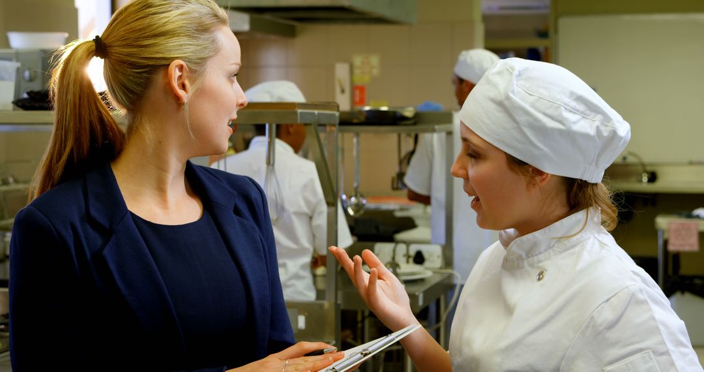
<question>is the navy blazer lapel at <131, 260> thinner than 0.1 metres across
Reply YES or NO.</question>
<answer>YES</answer>
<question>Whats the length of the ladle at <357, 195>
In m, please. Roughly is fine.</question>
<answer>0.3</answer>
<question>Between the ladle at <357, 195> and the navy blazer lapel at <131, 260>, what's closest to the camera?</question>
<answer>navy blazer lapel</answer>
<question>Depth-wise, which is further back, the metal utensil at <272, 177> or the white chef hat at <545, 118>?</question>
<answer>metal utensil</answer>
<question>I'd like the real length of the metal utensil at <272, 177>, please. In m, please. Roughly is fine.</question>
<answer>0.3</answer>
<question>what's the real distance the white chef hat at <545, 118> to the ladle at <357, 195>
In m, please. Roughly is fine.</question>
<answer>2.1</answer>
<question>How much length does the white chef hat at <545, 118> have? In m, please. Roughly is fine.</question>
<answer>0.3</answer>
